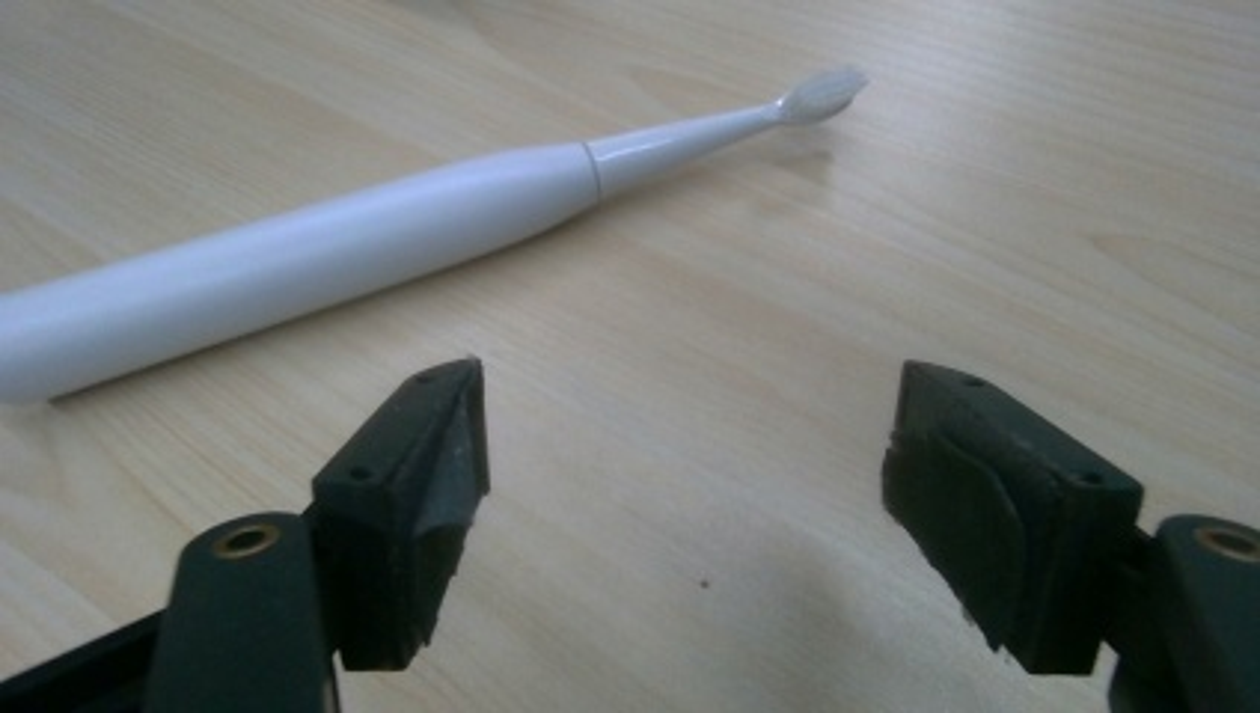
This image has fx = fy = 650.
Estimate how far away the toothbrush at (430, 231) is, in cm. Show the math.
Physical size ≈ 2.4 cm
Opposite edges: (414, 177), (441, 269)
Size in the image = √((441 − 414)² + (269 − 177)²) = 96 px
Depth = focal length × physical size ÷ size in the image = 650 × 2.4 ÷ 96 = 16.2 cm
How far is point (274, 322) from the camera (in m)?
0.17
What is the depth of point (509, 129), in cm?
20.8
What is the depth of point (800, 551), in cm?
13.8
